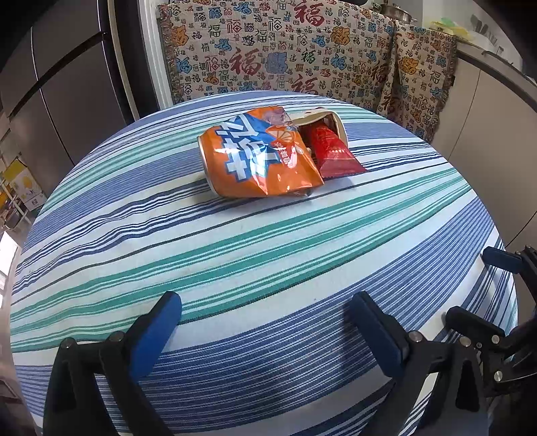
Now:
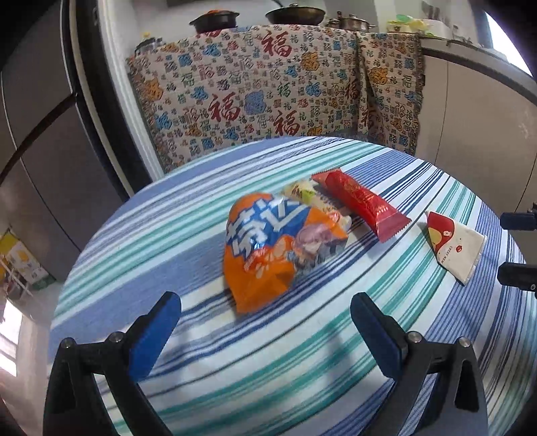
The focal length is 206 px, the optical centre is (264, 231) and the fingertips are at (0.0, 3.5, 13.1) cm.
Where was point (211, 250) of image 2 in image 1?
[178, 158]
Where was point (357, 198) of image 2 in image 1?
[318, 136]
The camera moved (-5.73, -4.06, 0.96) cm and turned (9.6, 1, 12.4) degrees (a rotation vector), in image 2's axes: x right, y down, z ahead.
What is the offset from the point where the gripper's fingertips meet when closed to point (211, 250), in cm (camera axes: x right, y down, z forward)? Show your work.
Match in image 1: (178, 158)
Lens distortion: too large to triangulate
Depth by eye ~ 20.3 cm
Right of the camera ~ -5.4 cm
Down from the camera ~ 1.9 cm
Offset = (right, down, depth) - fingertips = (-5.4, 1.9, 20.3) - (0.0, 3.5, 13.1) = (-5.4, -1.6, 7.2) cm
Would the fingertips close on that exact spot? no
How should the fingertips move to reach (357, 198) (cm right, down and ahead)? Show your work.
Match in image 1: (318, 136)
Lens distortion: too large to triangulate
Depth by eye ~ 18.9 cm
Right of the camera ~ 9.3 cm
Down from the camera ~ -3.3 cm
Offset = (right, down, depth) - fingertips = (9.3, -3.3, 18.9) - (0.0, 3.5, 13.1) = (9.3, -6.8, 5.8) cm
Would the fingertips close on that exact spot? no
